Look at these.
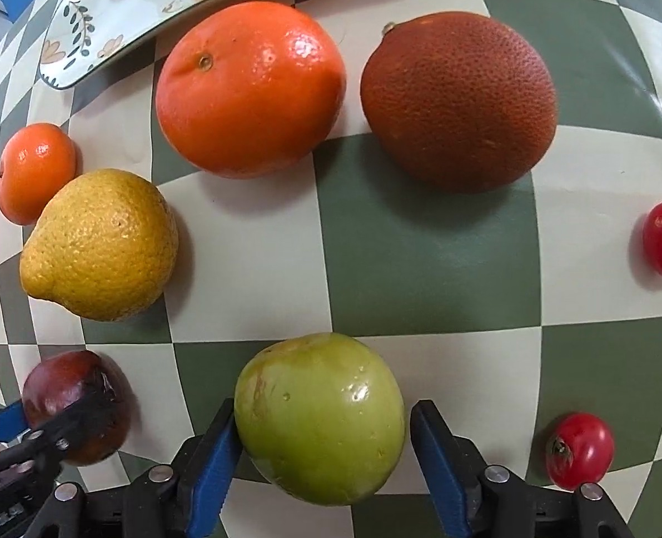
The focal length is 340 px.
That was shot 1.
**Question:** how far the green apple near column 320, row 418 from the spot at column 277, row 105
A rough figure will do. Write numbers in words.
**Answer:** eighty-three millimetres

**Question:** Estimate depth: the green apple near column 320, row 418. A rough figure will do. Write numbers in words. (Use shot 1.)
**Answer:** eighty-one millimetres

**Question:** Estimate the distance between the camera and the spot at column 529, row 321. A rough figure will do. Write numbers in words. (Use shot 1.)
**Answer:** one hundred nine millimetres

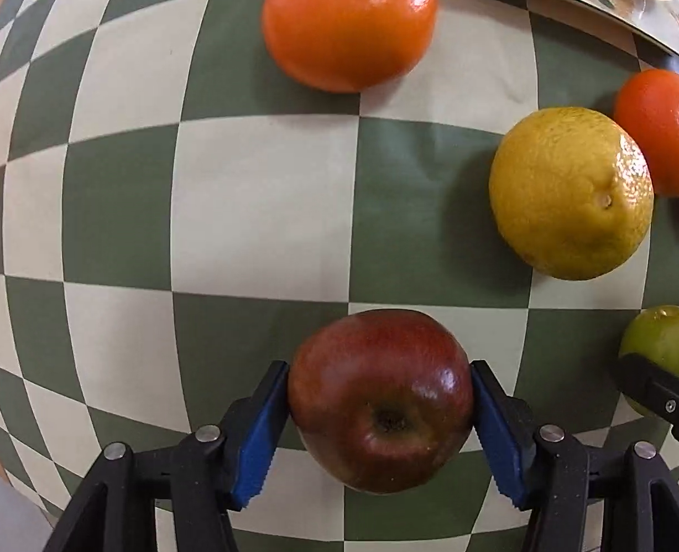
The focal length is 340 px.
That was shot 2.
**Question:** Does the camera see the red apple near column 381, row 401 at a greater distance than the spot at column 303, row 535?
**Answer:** no

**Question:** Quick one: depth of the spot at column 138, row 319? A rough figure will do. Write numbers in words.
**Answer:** one hundred forty-three millimetres

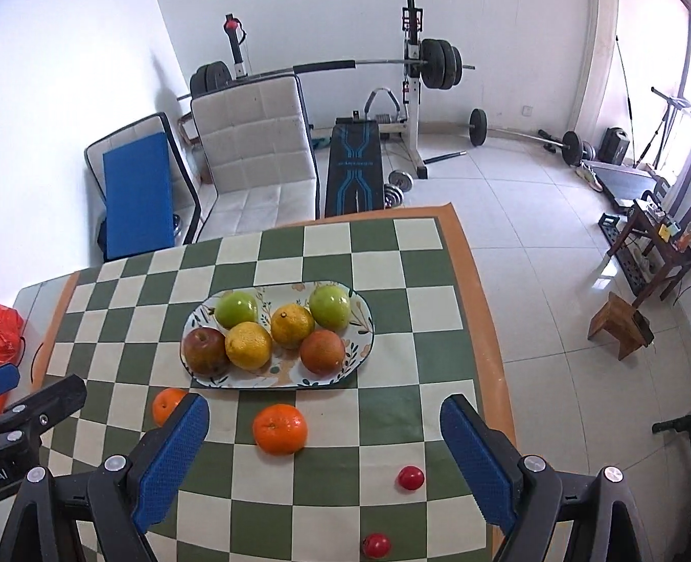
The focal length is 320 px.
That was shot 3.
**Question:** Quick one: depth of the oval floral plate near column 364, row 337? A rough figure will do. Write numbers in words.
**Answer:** four hundred six millimetres

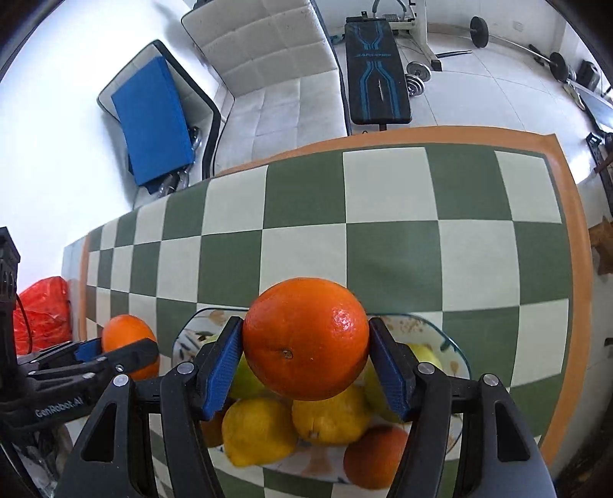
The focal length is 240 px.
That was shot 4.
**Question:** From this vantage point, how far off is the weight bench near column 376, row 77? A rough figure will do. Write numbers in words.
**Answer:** eight hundred fifty-four millimetres

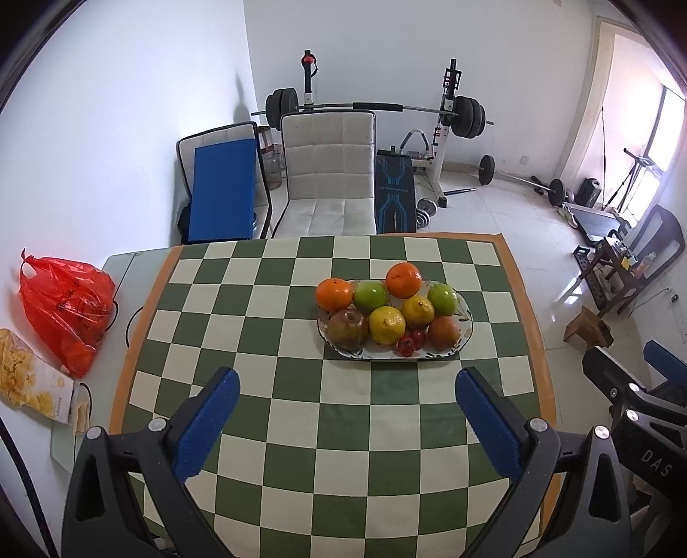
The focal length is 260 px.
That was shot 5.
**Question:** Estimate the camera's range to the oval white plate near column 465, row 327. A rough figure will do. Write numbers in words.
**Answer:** four hundred thirty-seven millimetres

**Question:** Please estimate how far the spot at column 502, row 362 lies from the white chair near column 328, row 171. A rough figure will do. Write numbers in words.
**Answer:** one thousand twelve millimetres

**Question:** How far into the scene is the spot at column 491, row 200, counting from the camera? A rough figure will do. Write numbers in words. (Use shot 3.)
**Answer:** one thousand six hundred eighty-nine millimetres

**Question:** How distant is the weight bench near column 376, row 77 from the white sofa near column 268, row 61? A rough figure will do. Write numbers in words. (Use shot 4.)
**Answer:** five hundred ninety-four millimetres

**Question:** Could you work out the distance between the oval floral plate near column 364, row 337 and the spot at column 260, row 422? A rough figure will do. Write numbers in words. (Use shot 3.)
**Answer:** one hundred seventy millimetres

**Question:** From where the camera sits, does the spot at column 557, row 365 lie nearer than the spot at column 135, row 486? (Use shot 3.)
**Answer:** no

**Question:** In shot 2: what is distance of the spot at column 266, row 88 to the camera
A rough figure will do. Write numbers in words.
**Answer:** one hundred twenty-four millimetres

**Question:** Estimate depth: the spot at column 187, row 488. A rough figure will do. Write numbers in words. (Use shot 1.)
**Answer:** sixty-two millimetres

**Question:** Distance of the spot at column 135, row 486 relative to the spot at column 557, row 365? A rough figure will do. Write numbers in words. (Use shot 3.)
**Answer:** one thousand four hundred thirty-one millimetres

